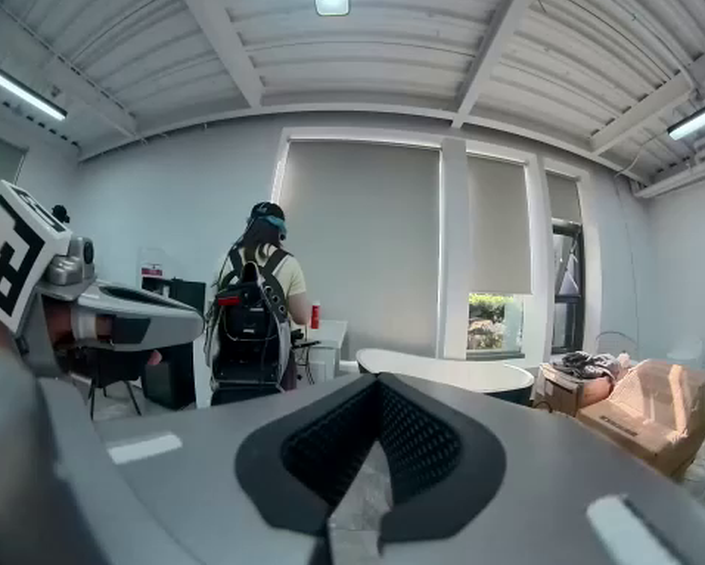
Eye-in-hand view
nearer to lens (the surface at (370, 68) / the surface at (521, 180)): the surface at (370, 68)
distance between the surface at (322, 289) and the surface at (521, 180): 7.7 ft
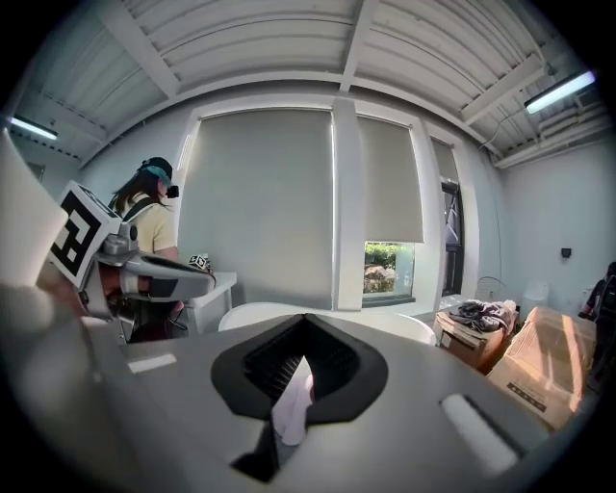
distance between the surface at (297, 146) and the surface at (306, 272): 3.9 ft
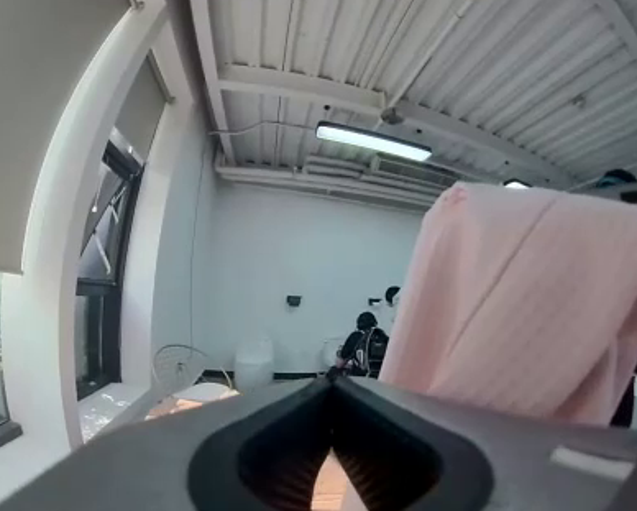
distance between the surface at (329, 360) and the surface at (330, 130): 8.0 ft
